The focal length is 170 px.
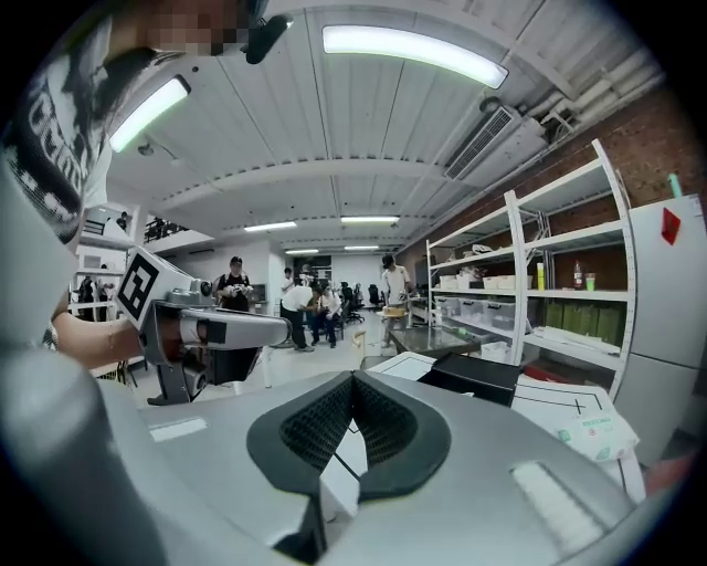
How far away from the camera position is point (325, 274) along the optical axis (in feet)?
18.12

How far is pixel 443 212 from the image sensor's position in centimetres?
376.8

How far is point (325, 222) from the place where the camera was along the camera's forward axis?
4.22 m

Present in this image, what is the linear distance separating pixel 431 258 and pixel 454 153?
6.692ft

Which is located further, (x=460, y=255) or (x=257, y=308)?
(x=257, y=308)

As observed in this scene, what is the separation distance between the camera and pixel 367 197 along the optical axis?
3190 millimetres

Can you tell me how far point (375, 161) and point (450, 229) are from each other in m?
2.38

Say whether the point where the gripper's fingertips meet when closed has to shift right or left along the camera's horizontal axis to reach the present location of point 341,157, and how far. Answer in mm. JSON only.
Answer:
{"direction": "left", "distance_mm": 144}

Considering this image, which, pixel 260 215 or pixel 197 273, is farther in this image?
pixel 197 273

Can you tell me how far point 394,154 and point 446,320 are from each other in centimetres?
267.6

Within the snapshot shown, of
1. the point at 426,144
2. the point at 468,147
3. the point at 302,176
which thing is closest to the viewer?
the point at 468,147

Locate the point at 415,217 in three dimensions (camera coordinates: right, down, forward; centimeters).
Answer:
(172.2, -187.1, 417.8)

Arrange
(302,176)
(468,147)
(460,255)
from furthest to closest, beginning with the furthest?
(460,255)
(302,176)
(468,147)

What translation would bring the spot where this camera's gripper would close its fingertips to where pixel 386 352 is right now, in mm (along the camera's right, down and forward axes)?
(579, 1074, 2594)

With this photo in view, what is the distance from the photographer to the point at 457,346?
107.9cm

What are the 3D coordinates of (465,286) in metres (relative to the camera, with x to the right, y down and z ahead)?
(1.644, 0.012, 2.153)

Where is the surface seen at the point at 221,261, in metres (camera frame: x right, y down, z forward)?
(-4.309, -0.810, 4.629)

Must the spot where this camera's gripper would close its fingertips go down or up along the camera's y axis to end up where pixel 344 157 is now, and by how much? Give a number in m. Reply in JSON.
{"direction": "up", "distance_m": 1.875}

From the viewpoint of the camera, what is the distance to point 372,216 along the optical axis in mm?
3359

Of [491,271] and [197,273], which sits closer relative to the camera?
[491,271]

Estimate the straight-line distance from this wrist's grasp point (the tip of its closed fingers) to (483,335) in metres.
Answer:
2.37

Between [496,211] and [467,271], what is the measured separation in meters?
0.95

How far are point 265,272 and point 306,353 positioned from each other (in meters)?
3.35

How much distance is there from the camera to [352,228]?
476.2cm

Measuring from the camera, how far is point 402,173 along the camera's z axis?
83.21 inches

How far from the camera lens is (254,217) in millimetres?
3545

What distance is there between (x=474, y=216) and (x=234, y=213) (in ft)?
16.36
